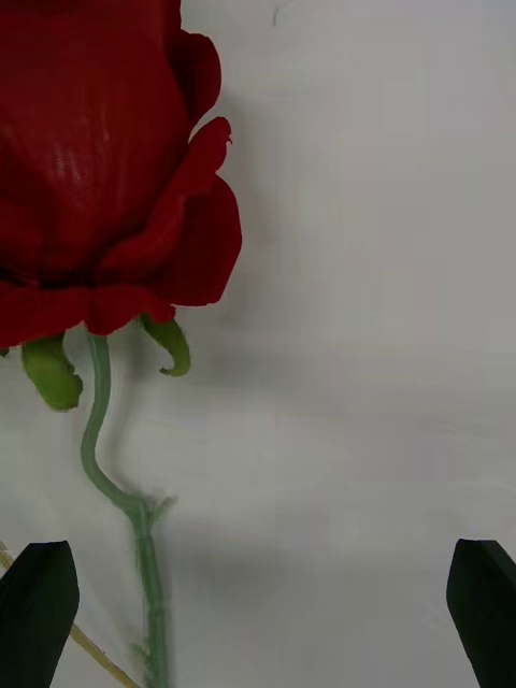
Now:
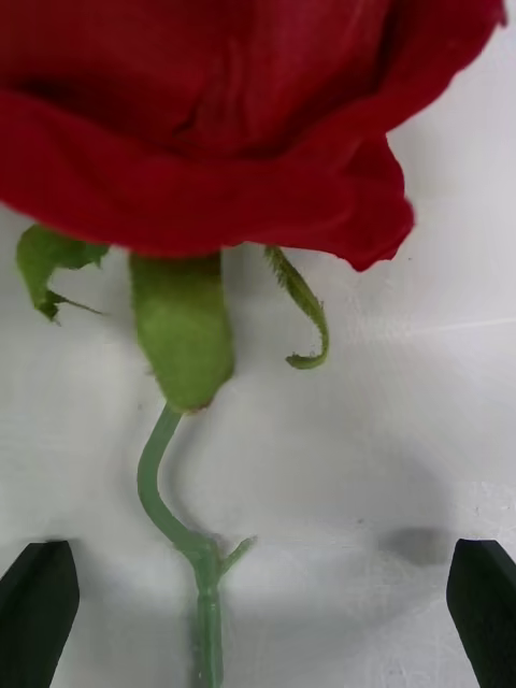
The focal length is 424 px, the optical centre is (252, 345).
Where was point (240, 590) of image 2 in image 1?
[167, 534]
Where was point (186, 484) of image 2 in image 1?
[117, 460]
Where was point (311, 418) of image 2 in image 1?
[200, 406]
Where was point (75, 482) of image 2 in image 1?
[40, 463]
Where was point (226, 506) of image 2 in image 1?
[148, 474]
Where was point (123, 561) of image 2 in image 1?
[80, 518]
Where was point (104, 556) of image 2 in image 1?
[67, 515]
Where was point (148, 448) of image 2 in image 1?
[87, 436]
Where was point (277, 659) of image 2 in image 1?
[202, 583]
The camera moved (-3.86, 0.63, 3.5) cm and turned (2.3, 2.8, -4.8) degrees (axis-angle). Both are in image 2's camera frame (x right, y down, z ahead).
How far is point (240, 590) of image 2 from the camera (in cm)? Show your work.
Same point in image 1: (167, 534)
Lens distortion: small
Corrected for the turn = (167, 534) rotated by (-2.3, -2.8, 4.8) degrees = (127, 548)
Shift in x = 127 - 240 = -113 px
Pixels from centre = 127 - 252 = -125 px
Depth = (focal length * move right - pixels from centre * move ahead) / shift = (424 * (-3.86) - (-125) * 3.5) / (-113) = (-1636.64 - (-437.5)) / (-113) = -1199.14 / (-113) = 10.6 cm
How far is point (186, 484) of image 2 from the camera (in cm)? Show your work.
Same point in image 1: (117, 460)
Lens distortion: small
Corrected for the turn = (117, 460) rotated by (-2.3, -2.8, 4.8) degrees = (82, 468)
Shift in x = 82 - 186 = -104 px
Pixels from centre = 82 - 252 = -170 px
Depth = (focal length * move right - pixels from centre * move ahead) / shift = (424 * (-3.86) - (-170) * 3.5) / (-104) = (-1636.64 - (-595)) / (-104) = -1041.64 / (-104) = 10.0 cm
